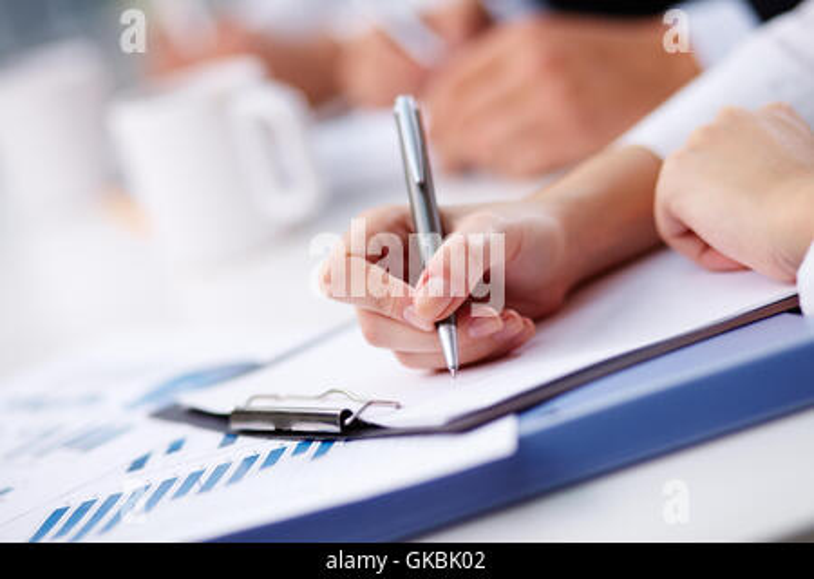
### Checking: how far is the pen clip at x=411, y=138 from the clipboard metal clip at x=302, y=413?
(A) 111.4 centimeters
(B) 27.2 centimeters
(C) 13.5 centimeters
(D) 55.1 centimeters
(C) 13.5 centimeters

### Is the silver pen or the pen clip at x=411, y=138 the larger object?
(A) the silver pen
(B) the pen clip
(A) the silver pen

### For a two-finger grasp, how wide is the silver pen? Measure in centimeters.
1.1 centimeters.

